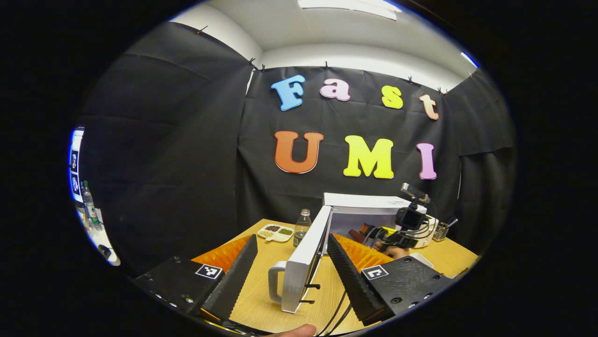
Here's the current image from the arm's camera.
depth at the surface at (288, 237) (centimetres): 61.0
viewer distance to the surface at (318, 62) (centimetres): 106.2
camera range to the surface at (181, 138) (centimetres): 56.3
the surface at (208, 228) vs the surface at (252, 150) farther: surface at (252, 150)
